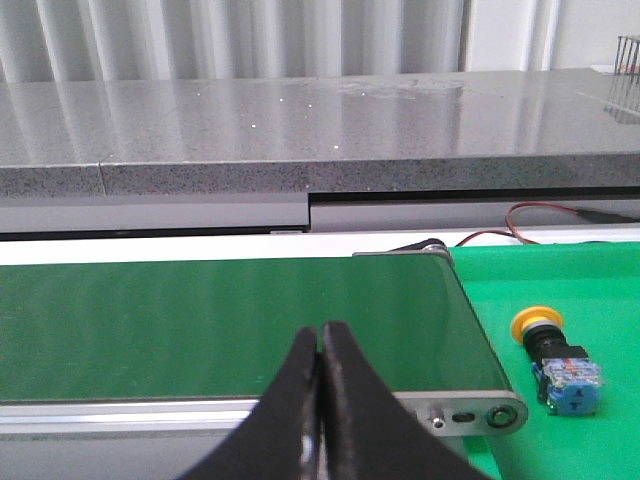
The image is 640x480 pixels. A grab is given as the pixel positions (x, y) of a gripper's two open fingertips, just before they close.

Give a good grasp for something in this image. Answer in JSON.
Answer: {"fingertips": [[501, 334], [610, 409]]}

